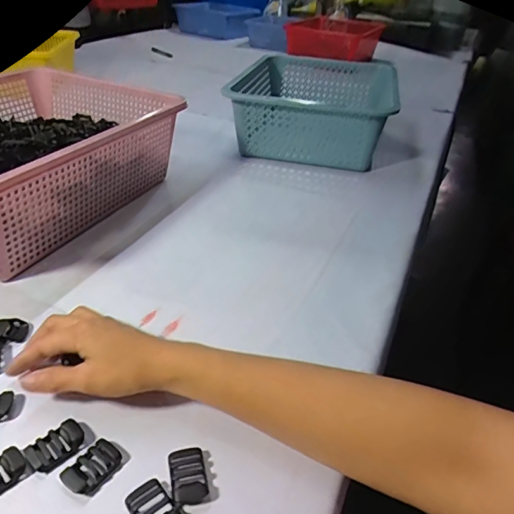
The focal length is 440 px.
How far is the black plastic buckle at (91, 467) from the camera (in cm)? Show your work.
Edge pixels: (68, 489), (116, 446)
True size ≈ 4.5 cm
Apparent size = √((116 − 68)² + (489 − 446)²) = 64 px
Depth = focal length × true size / apparent size = 440 × 4.5 / 64 = 30.9 cm
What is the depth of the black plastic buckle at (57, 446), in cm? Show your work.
Edge pixels: (30, 465), (82, 428)
True size ≈ 4.6 cm
Apparent size = √((82 − 30)² + (465 − 428)²) = 64 px
Depth = focal length × true size / apparent size = 440 × 4.6 / 64 = 31.6 cm
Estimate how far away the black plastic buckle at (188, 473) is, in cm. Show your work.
Edge pixels: (183, 448), (192, 505)
True size ≈ 4.0 cm
Apparent size = √((192 − 183)² + (505 − 448)²) = 58 px
Depth = focal length × true size / apparent size = 440 × 4.0 / 58 = 30.3 cm
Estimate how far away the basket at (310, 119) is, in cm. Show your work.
Edge pixels: (221, 92), (400, 105)
True size ≈ 35.4 cm
Apparent size = √((400 − 221)² + (105 − 92)²) = 179 px
Depth = focal length × true size / apparent size = 440 × 35.4 / 179 = 87.0 cm
